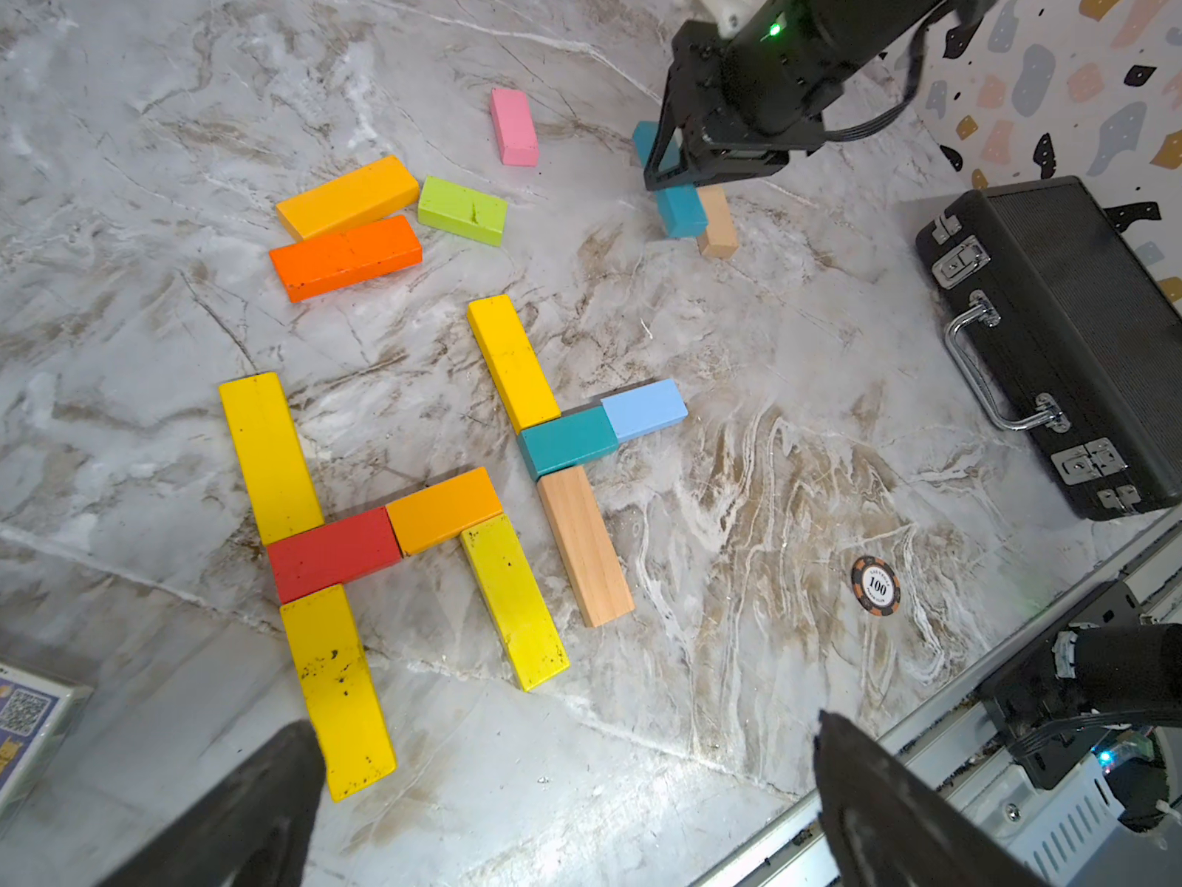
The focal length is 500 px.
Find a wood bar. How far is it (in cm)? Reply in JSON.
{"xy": [587, 545], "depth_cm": 30.0}
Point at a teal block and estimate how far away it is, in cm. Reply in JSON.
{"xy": [569, 441], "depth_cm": 31.8}
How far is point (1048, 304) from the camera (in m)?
0.43
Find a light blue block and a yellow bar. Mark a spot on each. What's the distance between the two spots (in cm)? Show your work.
Light blue block: pixel (646, 408), depth ≈ 34.2 cm
Yellow bar: pixel (513, 360), depth ≈ 32.7 cm
Gap across the image ≈ 9.4 cm
Depth gap = 34.2 - 32.7 = 1.5 cm
Total distance = √(gap across the image² + depth gap²) = √(9.4² + 1.5²) = 9.5 cm
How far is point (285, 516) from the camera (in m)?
0.26
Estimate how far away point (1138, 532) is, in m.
0.46
